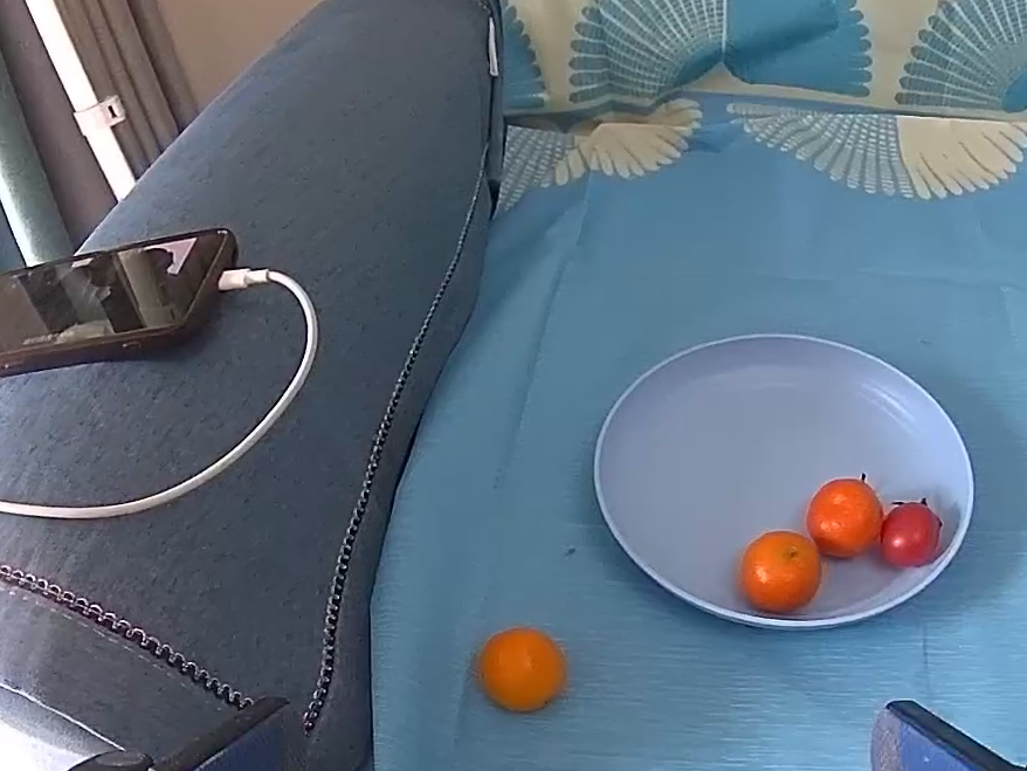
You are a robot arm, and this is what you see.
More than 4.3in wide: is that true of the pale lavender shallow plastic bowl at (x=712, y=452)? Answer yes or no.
Yes
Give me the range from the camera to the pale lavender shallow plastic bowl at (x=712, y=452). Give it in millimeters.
467mm
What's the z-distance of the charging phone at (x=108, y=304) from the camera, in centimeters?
34.3cm
